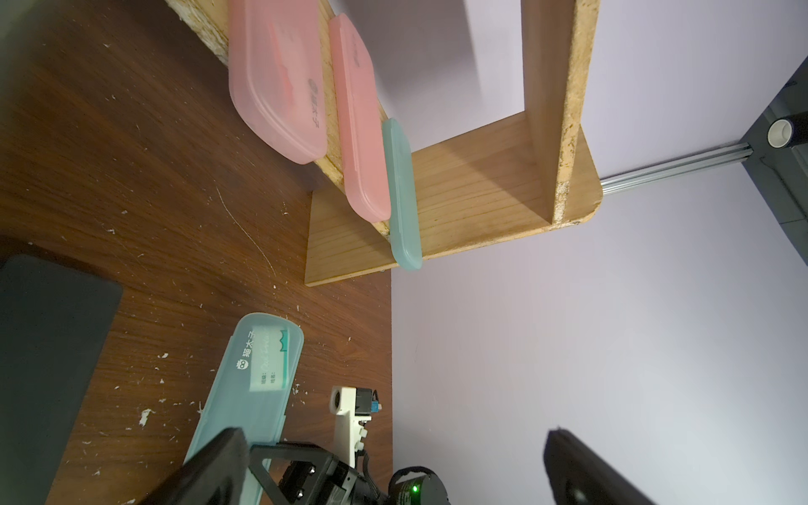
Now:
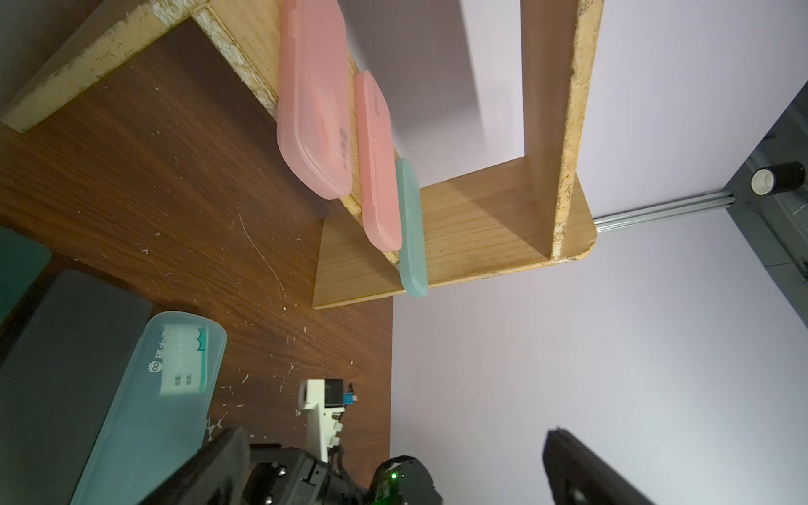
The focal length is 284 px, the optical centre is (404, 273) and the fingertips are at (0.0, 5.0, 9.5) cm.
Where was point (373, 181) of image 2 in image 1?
[354, 142]
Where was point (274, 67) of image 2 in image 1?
[220, 1]
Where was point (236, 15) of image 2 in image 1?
out of view
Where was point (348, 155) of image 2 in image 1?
[321, 111]
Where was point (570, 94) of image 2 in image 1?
[576, 18]
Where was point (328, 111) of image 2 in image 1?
[292, 58]
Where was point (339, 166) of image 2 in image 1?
[309, 124]
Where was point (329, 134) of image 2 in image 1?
[294, 85]
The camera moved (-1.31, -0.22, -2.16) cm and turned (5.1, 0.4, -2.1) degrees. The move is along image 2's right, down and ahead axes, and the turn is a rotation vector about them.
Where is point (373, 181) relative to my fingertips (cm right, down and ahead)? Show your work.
Same point in image 1: (354, 142)
Lens distortion: small
Without the rotation = (354, 142) rotated by (-5.1, -0.4, 2.1) degrees = (358, 170)
Disparity in x = 358 − 373 = -15 px
Pixels from centre = 358 − 404 = -46 px
Depth = (focal length × move right − pixels from centre × move ahead) / disparity = (284 × (-1.31) − (-46) × (-2.16)) / (-15) = (-372.04 − 99.36) / (-15) = -471.4 / (-15) = 31.4 cm
Right of the camera ≈ -3.5 cm
Down from the camera ≈ -9.6 cm
From the fingertips = (right, down, depth) − fingertips = (-3.5, -9.6, 31.4) − (0.0, 5.0, 9.5) = (-3.5, -14.6, 21.9) cm
Would the fingertips close on that exact spot? no
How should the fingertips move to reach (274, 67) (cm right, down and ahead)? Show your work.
Same point in image 1: (220, 1)
Lens distortion: small
Without the rotation = (220, 1) rotated by (-5.1, -0.4, 2.1) degrees = (240, 39)
Disparity in x = 240 − 274 = -34 px
Pixels from centre = 240 − 404 = -164 px
Depth = (focal length × move right − pixels from centre × move ahead) / disparity = (284 × (-1.31) − (-164) × (-2.16)) / (-34) = (-372.04 − 354.24) / (-34) = -726.28 / (-34) = 21.4 cm
Right of the camera ≈ -9.9 cm
Down from the camera ≈ -14.7 cm
From the fingertips = (right, down, depth) − fingertips = (-9.9, -14.7, 21.4) − (0.0, 5.0, 9.5) = (-9.9, -19.7, 11.9) cm
Would the fingertips close on that exact spot? no
